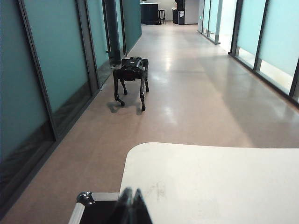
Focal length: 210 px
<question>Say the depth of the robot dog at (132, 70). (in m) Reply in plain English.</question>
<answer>Roughly 1.92m from the viewpoint.</answer>
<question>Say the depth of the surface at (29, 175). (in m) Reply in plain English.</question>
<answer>Roughly 1.30m from the viewpoint.</answer>
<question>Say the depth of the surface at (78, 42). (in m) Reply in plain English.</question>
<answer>Roughly 1.97m from the viewpoint.</answer>
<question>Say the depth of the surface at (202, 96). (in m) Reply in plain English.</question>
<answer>Roughly 2.40m from the viewpoint.</answer>
